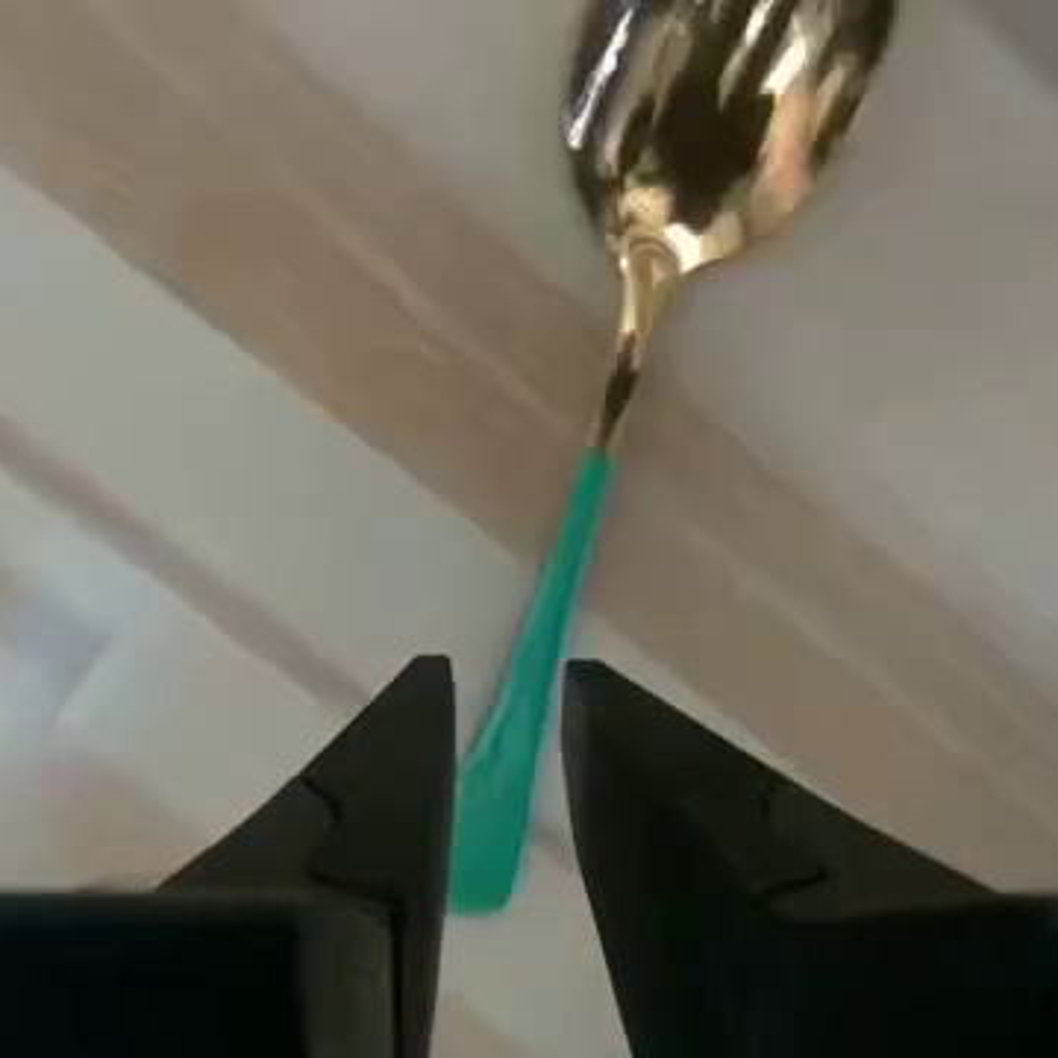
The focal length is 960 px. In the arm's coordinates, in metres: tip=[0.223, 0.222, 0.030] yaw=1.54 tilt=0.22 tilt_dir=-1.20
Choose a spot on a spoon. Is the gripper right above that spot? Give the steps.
Spoon: pixel (621, 383)
Going straight down, the gripper lands at: (541, 540)
Error right in the picture ≈ 0.009 m
Error up in the picture ≈ 0.025 m
Picture right, in the arm's axes = (cos(yaw), sin(yaw)) = (cos(1.54), sin(1.54)) = (0.031, 1.000)
Picture up, in the arm's axes = (-sin(yaw), cos(yaw)) = (-1.000, 0.031)
Move = error right · picture right + error up · picture up = 0.009 · (0.031, 1.000) + 0.025 · (-1.000, 0.031) = (-0.025, 0.010) m
Goal = tip + move = (0.223, 0.222) + (-0.025, 0.010) = (0.198, 0.232) m
Distance to move = √((-0.025)² + 0.010²) = 0.027 m
Lined up (within 0.02 m)? 0.027 ≥ 0.02, so no
